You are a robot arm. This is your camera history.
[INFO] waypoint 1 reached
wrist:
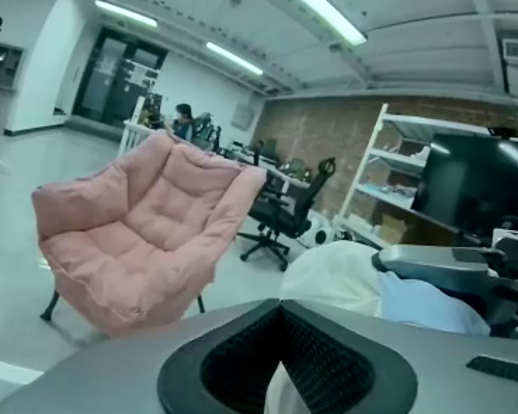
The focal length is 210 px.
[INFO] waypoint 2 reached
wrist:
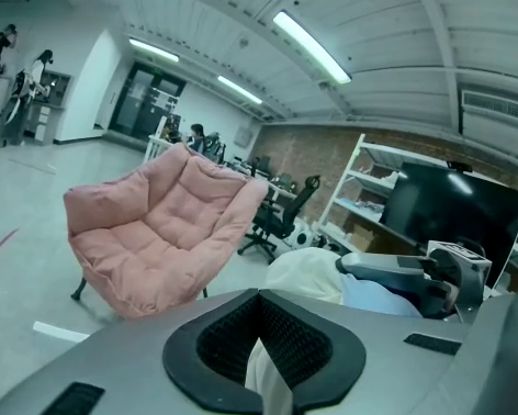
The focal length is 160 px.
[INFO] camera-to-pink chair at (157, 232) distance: 0.73 metres
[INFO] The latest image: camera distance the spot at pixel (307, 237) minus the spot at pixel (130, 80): -1.11 metres
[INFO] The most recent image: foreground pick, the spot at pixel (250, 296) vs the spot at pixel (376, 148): The spot at pixel (250, 296)
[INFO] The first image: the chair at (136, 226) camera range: 0.86 metres
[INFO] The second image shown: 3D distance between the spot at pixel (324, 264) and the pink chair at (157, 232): 0.81 metres
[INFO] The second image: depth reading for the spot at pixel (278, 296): 0.10 metres
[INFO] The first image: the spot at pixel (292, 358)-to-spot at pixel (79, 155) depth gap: 2.78 metres
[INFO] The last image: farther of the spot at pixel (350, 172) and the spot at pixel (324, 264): The spot at pixel (350, 172)
